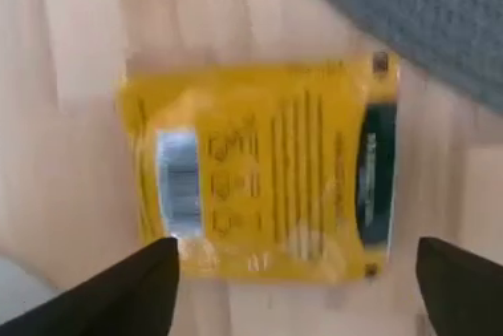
Q: How far from the camera would you say the yellow packet is?
A) 180 mm
B) 115 mm
A: B
Q: What's the minimum gripper opening that fits around the yellow packet?
A) 71 mm
B) 129 mm
C) 235 mm
D) 39 mm
A: A
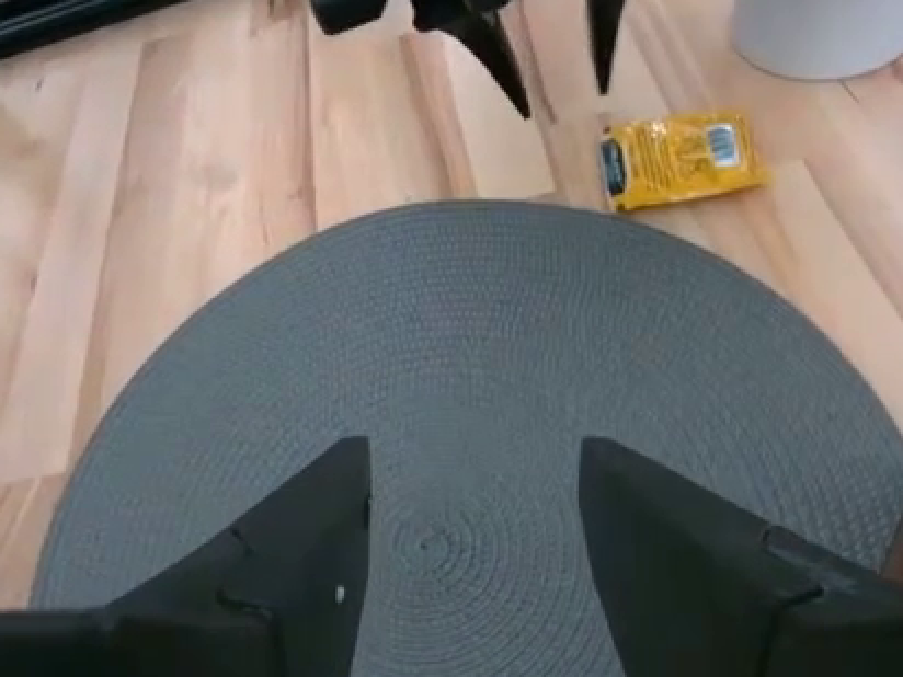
Q: How far from the camera would you say the packet is?
A) 357 mm
B) 202 mm
C) 64 mm
D) 114 mm
A: A
